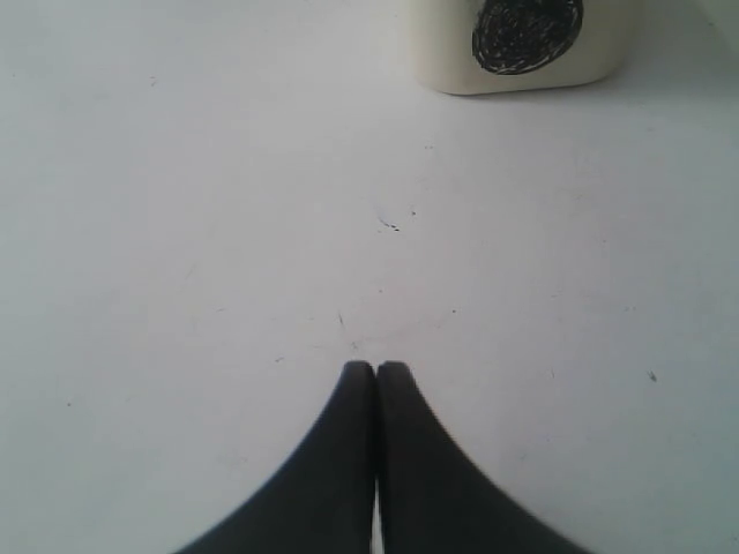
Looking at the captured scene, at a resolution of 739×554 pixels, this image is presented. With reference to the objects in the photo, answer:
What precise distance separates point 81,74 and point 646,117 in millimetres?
437

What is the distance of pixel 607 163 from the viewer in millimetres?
350

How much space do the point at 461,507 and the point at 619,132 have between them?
0.36m

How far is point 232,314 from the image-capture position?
0.29 m

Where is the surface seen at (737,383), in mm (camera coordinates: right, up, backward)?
(155, -56, -241)

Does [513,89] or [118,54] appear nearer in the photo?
[513,89]

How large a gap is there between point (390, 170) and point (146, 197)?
0.15 metres

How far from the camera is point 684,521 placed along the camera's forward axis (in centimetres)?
20.5

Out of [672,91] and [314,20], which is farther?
[314,20]

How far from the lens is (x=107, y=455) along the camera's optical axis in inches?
9.42

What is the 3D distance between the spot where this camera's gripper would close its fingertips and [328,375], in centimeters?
14.2

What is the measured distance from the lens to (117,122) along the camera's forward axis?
422 millimetres

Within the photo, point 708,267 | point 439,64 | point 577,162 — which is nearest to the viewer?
point 708,267

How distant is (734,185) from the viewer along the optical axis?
32.8cm

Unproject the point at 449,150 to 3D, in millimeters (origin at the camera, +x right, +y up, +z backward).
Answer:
(54, 66, -371)

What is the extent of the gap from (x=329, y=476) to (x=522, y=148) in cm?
32.5

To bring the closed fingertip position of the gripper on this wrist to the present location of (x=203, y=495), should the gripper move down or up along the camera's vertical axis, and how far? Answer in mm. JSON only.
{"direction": "down", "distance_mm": 64}

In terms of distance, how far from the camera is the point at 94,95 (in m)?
0.45

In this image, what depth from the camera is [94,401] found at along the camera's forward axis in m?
0.26

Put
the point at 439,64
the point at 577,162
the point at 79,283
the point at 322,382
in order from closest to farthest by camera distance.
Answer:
the point at 322,382 < the point at 79,283 < the point at 577,162 < the point at 439,64

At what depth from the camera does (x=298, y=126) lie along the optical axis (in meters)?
0.40

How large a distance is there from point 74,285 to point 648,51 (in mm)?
431

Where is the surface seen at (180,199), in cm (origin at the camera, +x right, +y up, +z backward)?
(-11.6, 3.3, -35.5)

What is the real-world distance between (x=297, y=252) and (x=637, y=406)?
0.595 ft

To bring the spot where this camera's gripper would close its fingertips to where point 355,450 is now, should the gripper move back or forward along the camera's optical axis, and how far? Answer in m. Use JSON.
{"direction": "back", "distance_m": 0.037}

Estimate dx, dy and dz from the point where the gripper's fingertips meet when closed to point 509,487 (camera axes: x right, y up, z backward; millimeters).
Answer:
(53, -58, -99)

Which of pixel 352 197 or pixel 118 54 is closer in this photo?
pixel 352 197
